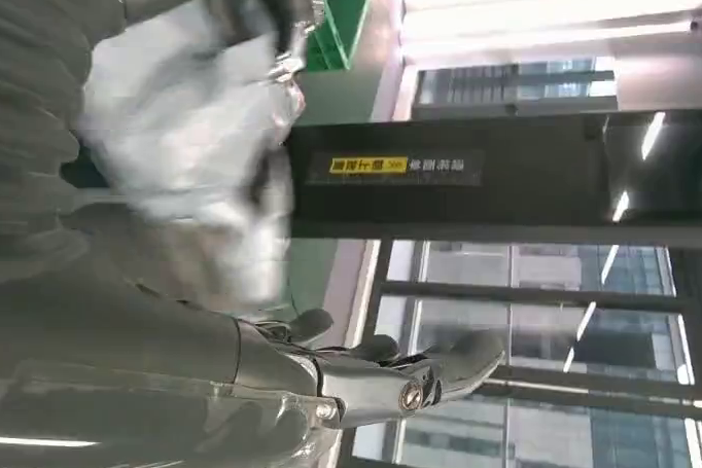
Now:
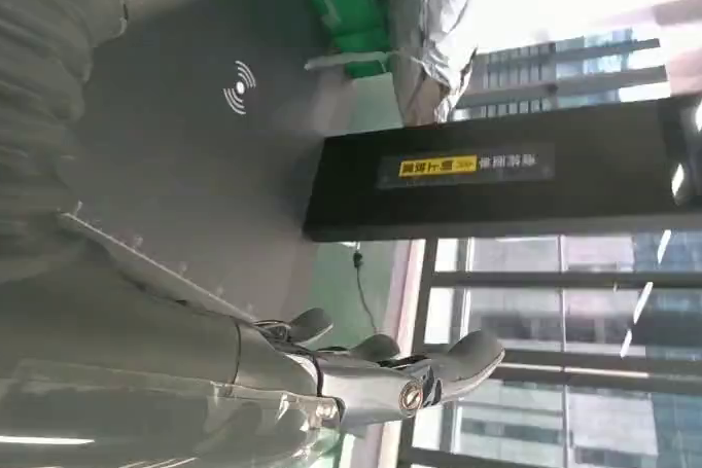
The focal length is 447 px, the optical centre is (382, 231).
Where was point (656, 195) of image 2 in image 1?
[577, 206]
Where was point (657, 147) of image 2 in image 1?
[582, 159]
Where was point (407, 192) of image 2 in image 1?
[334, 189]
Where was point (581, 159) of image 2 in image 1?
[509, 167]
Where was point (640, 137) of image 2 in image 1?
[567, 148]
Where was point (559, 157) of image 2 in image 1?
[489, 164]
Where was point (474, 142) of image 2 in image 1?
[406, 143]
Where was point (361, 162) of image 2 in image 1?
[295, 156]
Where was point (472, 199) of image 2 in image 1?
[401, 199]
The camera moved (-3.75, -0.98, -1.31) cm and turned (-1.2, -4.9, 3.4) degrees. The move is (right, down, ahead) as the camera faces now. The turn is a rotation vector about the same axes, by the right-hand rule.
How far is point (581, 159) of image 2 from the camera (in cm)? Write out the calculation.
In image 1: (509, 167)
Lens distortion: small
With the camera's turn undone = (509, 167) rotated by (1.2, 4.9, -3.4) degrees = (547, 147)
Parallax in x = 547 - 581 = -34 px
Pixels from centre = 547 - 382 = 165 px
Depth = (focal length × move right - pixels from centre × move ahead) / parallax = (447 × (-3.75) - 165 × (-1.31)) / (-34) = (-1676.25 - (-216.15)) / (-34) = -1460.1 / (-34) = 42.9 cm
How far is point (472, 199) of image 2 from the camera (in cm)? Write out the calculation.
In image 1: (401, 199)
Lens distortion: small
With the camera's turn undone = (401, 199) rotated by (1.2, 4.9, -3.4) degrees = (437, 187)
Parallax in x = 437 - 472 = -35 px
Pixels from centre = 437 - 382 = 55 px
Depth = (focal length × move right - pixels from centre × move ahead) / parallax = (447 × (-3.75) - 55 × (-1.31)) / (-35) = (-1676.25 - (-72.05)) / (-35) = -1604.2 / (-35) = 45.8 cm
